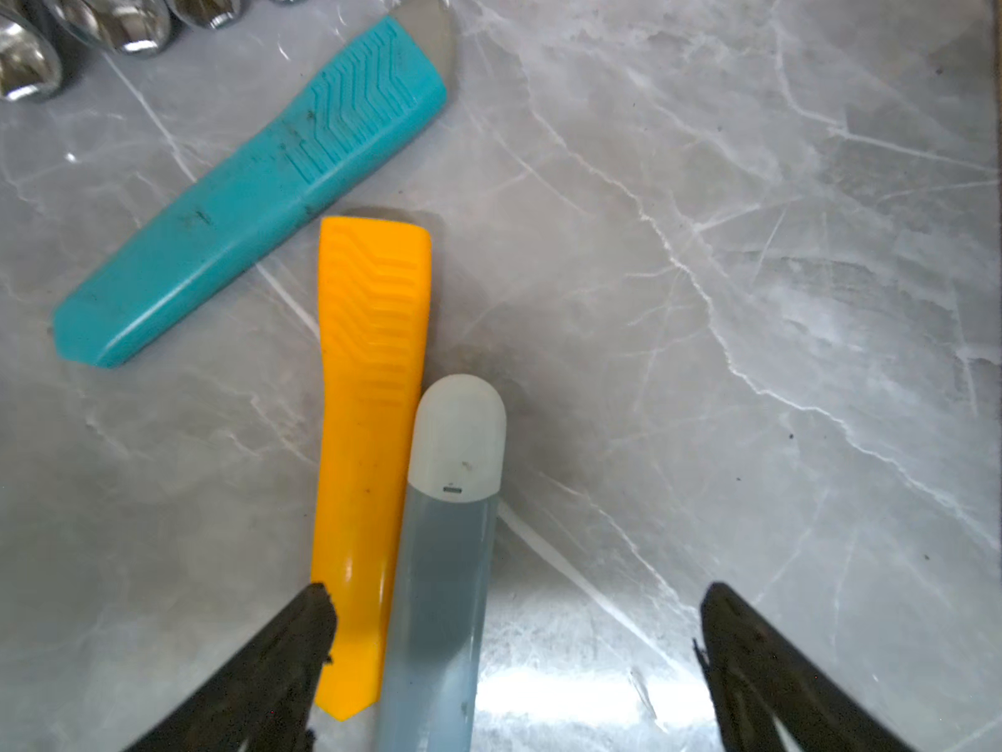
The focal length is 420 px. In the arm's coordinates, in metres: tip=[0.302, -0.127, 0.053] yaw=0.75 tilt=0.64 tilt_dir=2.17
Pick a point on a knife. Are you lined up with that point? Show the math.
Knife: pixel (438, 587)
Where the gripper would land if lowered vertically: (501, 560)
Error right in the picture: about -0.019 m
Error up in the picture: about -0.003 m
Picture right, in the arm's axes = (cos(yaw), sin(yaw)) = (cos(0.75), sin(0.75)) = (0.732, 0.682)
Picture up, in the arm's axes = (-sin(yaw), cos(yaw)) = (-0.682, 0.732)
Move = error right * picture right + error up * picture up = -0.019 * (0.732, 0.682) + (-0.003) * (-0.682, 0.732) = (-0.012, -0.015) m
New position = tip + move = (0.302, -0.127) + (-0.012, -0.015) = (0.290, -0.142) m
Length of the move = sqrt((-0.012)^2 + (-0.015)^2) = 0.019 m
Lined up (within 0.02 m)? 0.019 < 0.02, so yes
